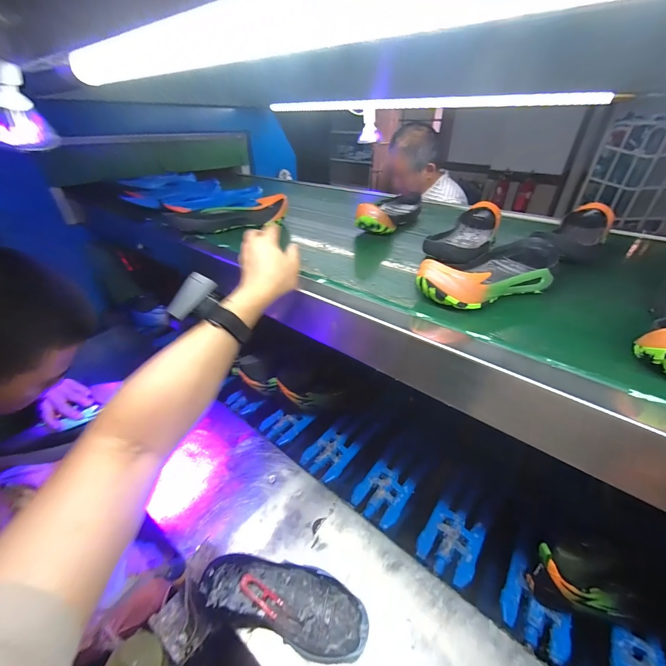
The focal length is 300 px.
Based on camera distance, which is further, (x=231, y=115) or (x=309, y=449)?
(x=231, y=115)

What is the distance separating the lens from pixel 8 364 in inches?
15.27

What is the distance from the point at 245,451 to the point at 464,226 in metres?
0.686

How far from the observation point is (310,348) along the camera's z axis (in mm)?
764

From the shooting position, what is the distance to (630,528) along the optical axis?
549 mm

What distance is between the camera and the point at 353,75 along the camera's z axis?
139.7 cm

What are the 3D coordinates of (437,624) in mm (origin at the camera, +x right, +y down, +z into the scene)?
(152, 421, 439)

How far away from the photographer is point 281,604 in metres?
0.437

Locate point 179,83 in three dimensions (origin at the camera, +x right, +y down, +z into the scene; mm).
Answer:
(-574, -932, 1131)

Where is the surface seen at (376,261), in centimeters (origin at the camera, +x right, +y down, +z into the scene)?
(10.1, -16.5, 69.9)

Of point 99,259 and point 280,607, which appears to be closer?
point 280,607

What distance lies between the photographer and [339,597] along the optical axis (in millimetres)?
449

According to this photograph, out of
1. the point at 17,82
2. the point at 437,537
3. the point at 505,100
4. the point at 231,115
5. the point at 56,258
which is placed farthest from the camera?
the point at 231,115

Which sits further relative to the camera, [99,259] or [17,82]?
[99,259]

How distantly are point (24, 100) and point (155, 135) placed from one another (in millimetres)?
952

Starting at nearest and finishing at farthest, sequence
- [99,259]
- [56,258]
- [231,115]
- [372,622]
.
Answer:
[372,622] < [56,258] < [99,259] < [231,115]

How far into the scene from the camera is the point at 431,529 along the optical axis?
570 mm

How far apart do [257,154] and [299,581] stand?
66.15 inches

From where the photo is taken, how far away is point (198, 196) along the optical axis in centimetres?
89.6

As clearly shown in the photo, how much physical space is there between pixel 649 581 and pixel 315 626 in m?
0.586

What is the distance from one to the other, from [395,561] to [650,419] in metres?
0.407

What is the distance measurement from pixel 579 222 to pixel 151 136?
4.616 feet

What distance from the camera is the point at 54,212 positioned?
38.21 inches
